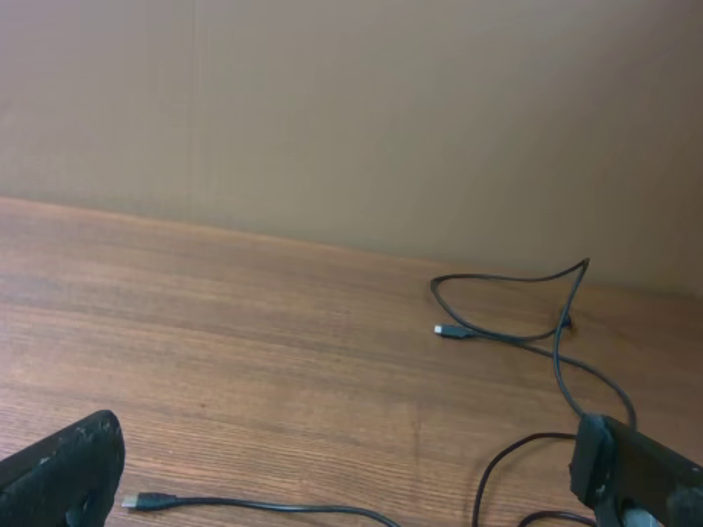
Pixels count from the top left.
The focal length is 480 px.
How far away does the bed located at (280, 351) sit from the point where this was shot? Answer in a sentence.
I'd need a view that shows the bed, and this one doesn't.
Estimate the camera's range to the plain wall located at (330, 119). Answer in a sentence.
The plain wall located at (330, 119) has a depth from the camera of 57.6 cm.
